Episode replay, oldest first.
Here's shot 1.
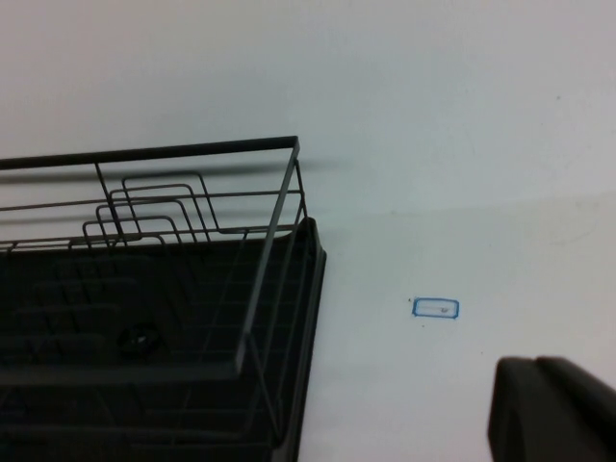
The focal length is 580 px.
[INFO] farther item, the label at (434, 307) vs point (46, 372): the label at (434, 307)
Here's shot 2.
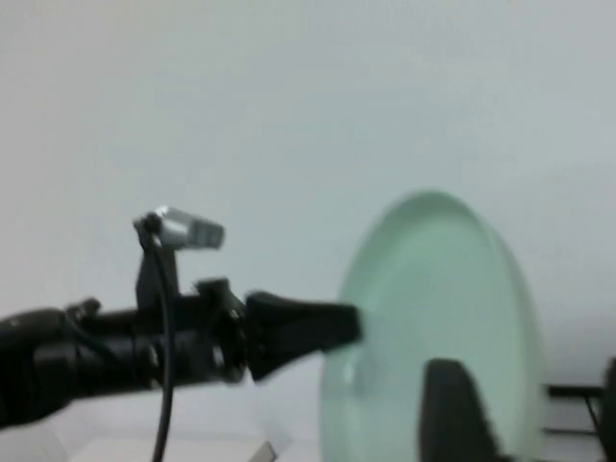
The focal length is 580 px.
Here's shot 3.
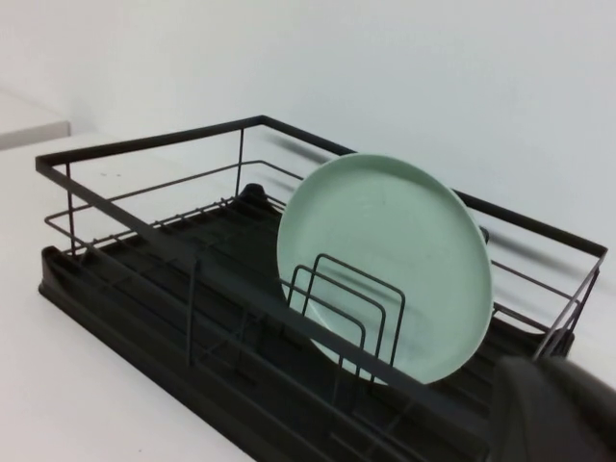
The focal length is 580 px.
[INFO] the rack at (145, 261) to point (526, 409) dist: 51.4 cm
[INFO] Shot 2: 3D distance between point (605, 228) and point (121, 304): 64.2 cm
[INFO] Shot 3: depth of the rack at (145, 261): 57.0 cm
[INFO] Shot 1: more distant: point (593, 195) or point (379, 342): point (593, 195)
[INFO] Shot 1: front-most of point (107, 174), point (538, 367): point (538, 367)
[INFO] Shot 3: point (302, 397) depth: 44.4 cm
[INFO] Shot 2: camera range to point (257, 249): 73.7 cm
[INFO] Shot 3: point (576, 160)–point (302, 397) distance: 33.7 cm
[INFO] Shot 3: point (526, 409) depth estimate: 9.3 cm
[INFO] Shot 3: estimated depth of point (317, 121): 69.5 cm
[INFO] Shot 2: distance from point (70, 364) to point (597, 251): 47.8 cm
